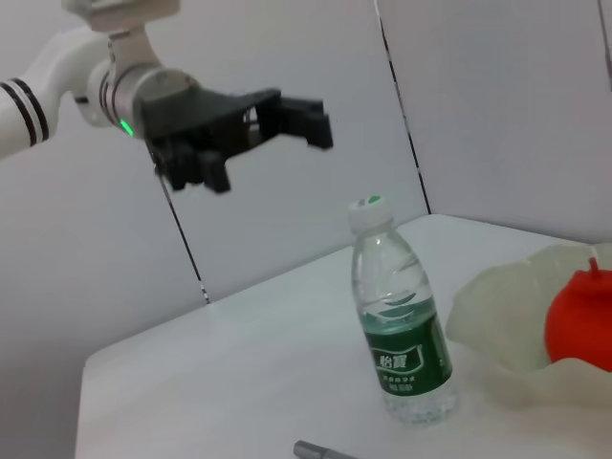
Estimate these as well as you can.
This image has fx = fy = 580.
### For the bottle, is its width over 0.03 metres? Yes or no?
yes

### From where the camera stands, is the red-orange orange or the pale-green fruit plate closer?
the red-orange orange

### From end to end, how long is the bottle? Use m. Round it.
0.18 metres

